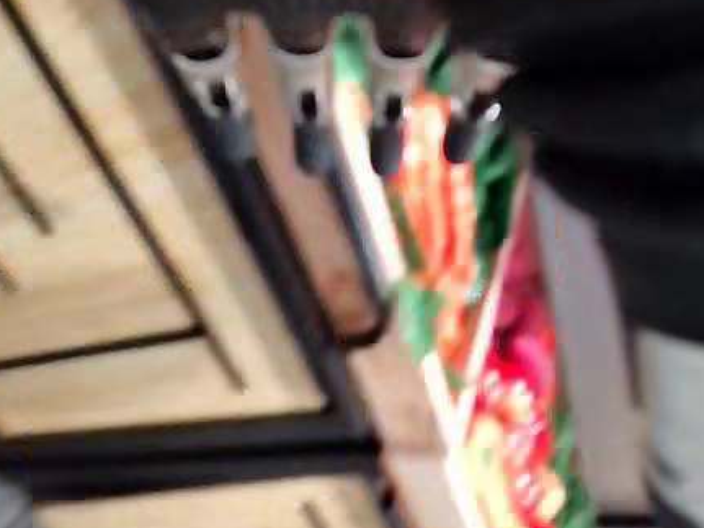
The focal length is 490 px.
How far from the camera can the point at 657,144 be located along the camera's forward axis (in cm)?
6.1

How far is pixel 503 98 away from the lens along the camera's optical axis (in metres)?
0.076

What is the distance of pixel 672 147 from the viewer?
0.061m

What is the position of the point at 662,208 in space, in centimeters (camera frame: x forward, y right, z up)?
(8.1, 5.1, 0.9)

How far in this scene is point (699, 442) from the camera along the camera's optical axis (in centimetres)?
12.7

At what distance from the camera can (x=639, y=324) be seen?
0.344ft

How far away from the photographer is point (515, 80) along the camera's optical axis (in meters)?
0.073

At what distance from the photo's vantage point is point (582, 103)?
0.214 ft

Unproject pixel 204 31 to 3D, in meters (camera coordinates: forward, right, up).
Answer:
(0.091, -0.026, 0.042)

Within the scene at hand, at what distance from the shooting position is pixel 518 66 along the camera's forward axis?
0.070 metres

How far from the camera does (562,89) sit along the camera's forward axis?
0.066m
